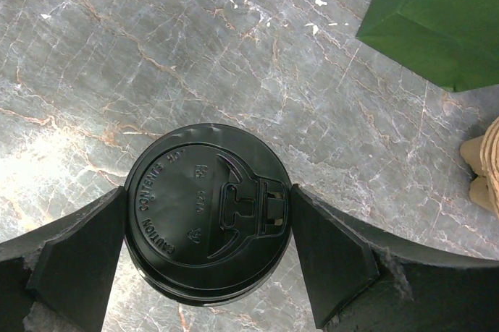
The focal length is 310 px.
The distance separating the lid @ (207, 232) from the fingertips is 2 cm.
The lateral correction needed for the green paper bag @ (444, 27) is to the right.
